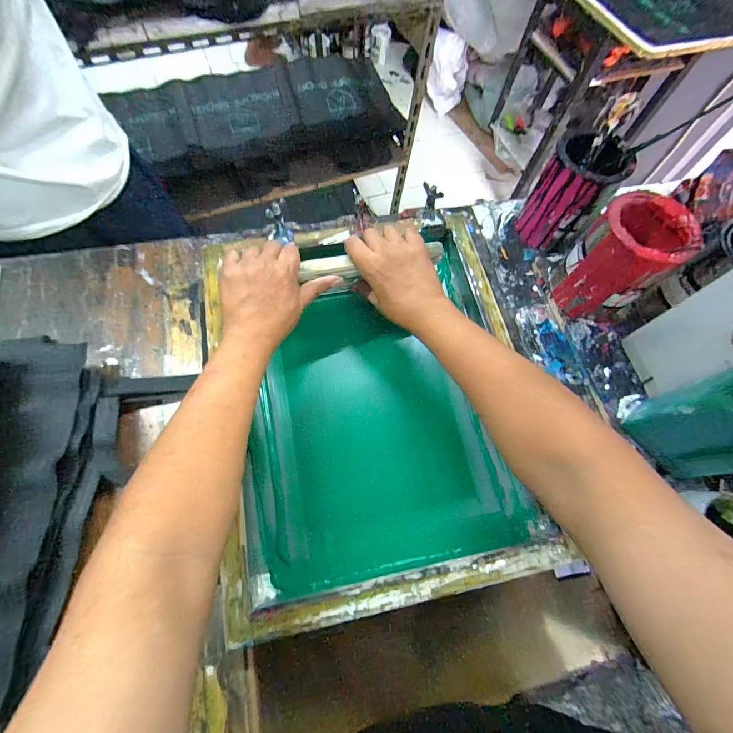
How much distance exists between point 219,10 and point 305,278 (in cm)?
75.4

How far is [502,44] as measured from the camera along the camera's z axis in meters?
1.657

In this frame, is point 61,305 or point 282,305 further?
point 61,305

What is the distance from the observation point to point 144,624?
21.9 cm

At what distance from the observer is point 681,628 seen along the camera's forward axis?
199 mm

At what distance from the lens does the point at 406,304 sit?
0.414 metres

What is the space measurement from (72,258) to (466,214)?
0.647 metres

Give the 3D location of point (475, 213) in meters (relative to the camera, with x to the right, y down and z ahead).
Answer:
(0.191, -0.268, 0.636)

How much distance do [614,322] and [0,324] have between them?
2.919 ft

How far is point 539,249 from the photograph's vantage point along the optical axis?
606 mm

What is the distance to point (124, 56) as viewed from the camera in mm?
762

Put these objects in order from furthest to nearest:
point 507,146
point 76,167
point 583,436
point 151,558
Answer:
1. point 507,146
2. point 76,167
3. point 583,436
4. point 151,558

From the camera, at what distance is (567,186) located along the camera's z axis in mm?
513

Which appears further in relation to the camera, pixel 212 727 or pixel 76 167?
pixel 76 167

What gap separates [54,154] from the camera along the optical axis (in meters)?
0.573

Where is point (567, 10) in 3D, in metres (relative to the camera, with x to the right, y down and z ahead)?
(0.668, -1.180, 1.203)

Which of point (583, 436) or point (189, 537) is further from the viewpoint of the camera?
point (583, 436)

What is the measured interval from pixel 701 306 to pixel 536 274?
0.218m

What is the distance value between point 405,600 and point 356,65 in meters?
1.680

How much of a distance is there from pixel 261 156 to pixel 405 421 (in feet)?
3.391

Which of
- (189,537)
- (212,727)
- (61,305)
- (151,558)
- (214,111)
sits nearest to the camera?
(151,558)

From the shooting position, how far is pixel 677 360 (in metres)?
0.453

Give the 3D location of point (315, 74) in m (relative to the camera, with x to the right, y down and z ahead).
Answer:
(-0.186, -1.067, 1.326)
